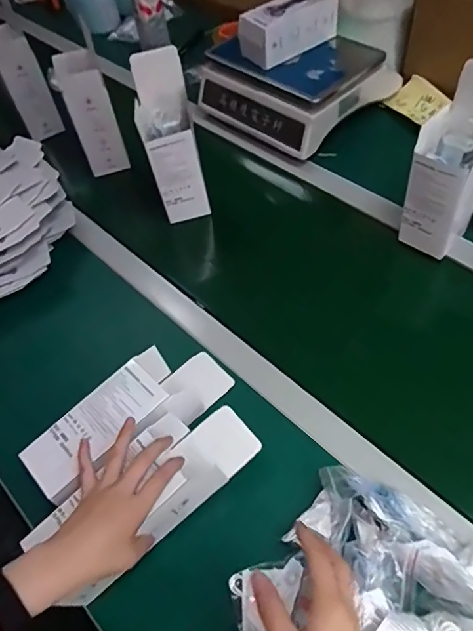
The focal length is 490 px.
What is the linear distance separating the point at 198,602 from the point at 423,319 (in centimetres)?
52.1

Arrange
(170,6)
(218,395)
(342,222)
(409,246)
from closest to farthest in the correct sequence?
(218,395) → (409,246) → (342,222) → (170,6)

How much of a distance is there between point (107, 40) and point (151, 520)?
1171mm

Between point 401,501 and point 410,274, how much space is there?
38.6 centimetres

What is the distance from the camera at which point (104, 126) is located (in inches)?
32.79

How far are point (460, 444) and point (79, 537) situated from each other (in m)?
0.60

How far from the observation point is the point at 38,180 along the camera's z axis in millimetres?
773

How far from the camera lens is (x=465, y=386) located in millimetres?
765

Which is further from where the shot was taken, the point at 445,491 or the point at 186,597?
the point at 445,491

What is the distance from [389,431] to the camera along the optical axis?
79.6 centimetres

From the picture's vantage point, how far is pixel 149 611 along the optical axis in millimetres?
509

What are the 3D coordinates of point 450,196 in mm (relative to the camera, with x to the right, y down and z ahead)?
(270, -150, 613)

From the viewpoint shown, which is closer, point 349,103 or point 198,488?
point 198,488

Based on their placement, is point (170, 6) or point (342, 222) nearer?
point (342, 222)

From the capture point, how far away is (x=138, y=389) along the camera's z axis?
0.57m

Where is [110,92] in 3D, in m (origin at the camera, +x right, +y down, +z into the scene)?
(-0.206, -0.364, 0.794)

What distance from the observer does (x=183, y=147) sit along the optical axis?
0.72 meters

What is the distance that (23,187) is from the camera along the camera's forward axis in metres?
0.77

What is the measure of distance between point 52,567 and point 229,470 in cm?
20.2

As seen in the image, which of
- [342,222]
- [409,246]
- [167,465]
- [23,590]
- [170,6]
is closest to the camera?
[23,590]

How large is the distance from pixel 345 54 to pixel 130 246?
558mm

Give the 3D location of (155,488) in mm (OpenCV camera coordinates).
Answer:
(-77, 165, 463)

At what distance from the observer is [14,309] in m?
0.77
